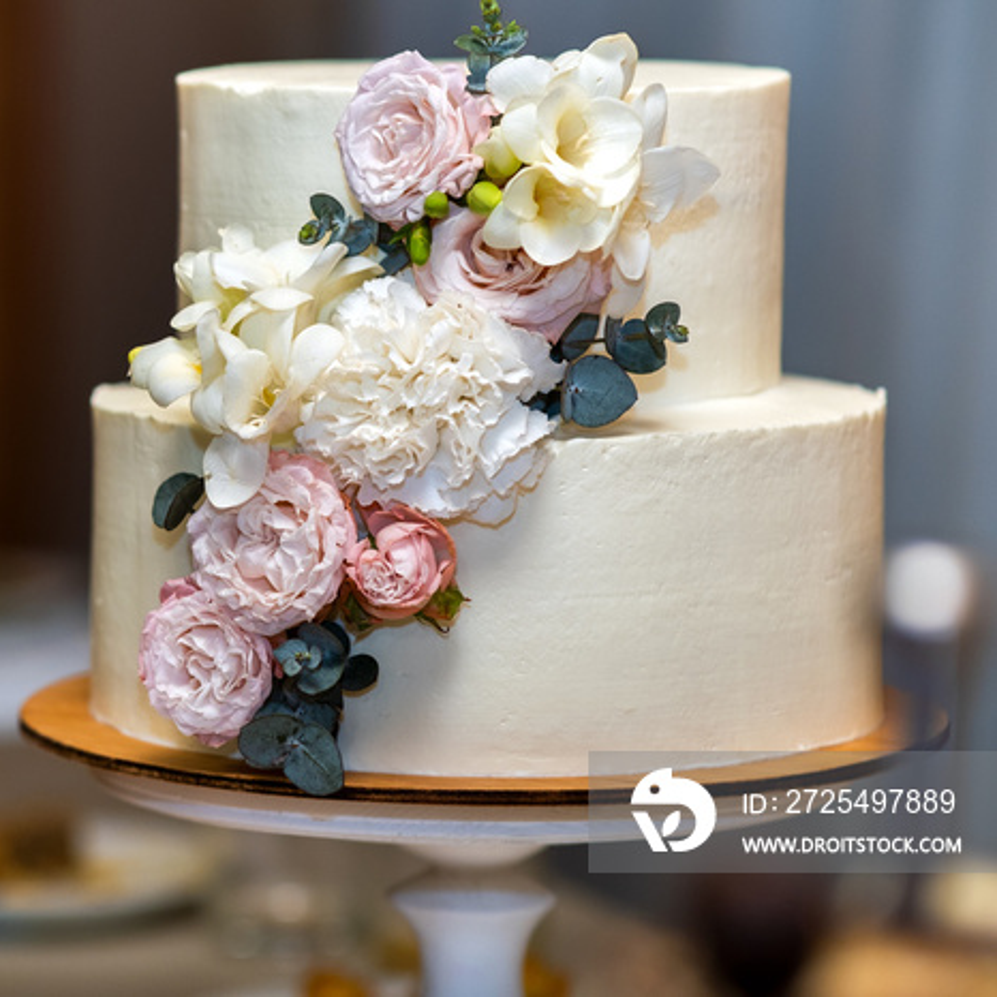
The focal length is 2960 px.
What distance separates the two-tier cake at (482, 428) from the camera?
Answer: Roughly 87.7 cm.
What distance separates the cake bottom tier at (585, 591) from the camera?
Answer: Roughly 91.9 cm.
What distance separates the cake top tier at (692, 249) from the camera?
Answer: Roughly 96.0 cm.
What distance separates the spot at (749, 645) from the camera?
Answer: Roughly 93.7 cm.
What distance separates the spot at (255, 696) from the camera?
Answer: Roughly 89.5 cm.
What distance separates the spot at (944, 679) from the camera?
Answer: Roughly 118.8 cm.
